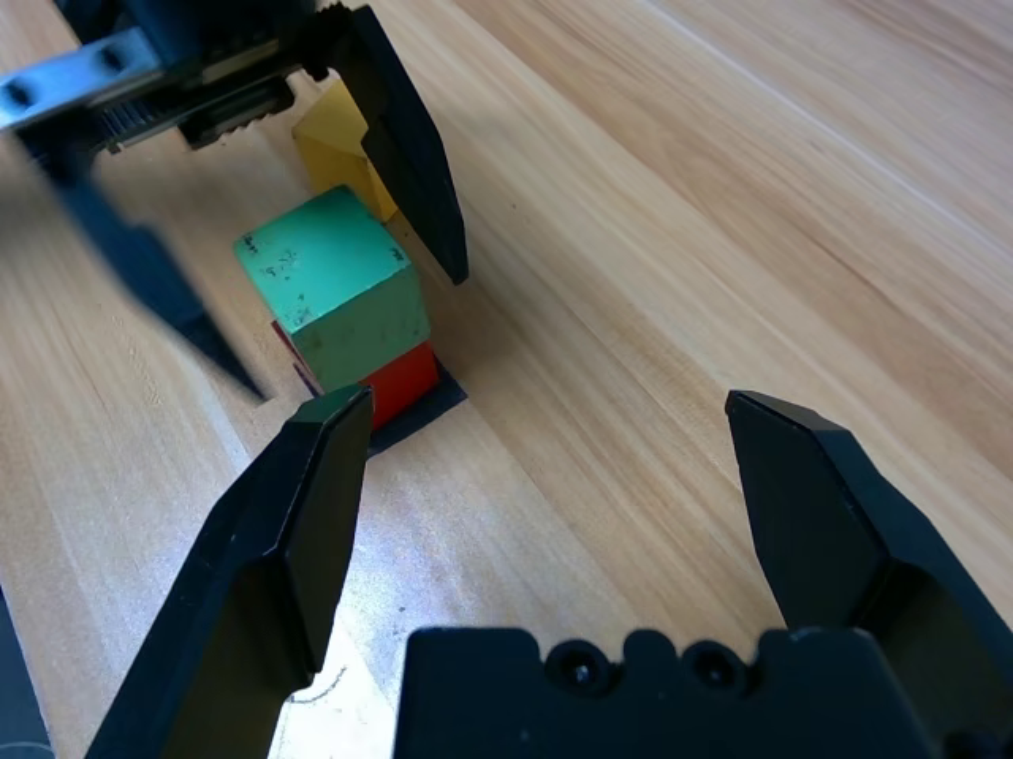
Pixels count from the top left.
[request] Please tell me whether the red block seen at x=399, y=385 or the green block seen at x=334, y=285 is farther from the camera.
[reply] The red block.
[request] Would the green block seen at x=334, y=285 go between two walls 1 inch apart?
[reply] No.
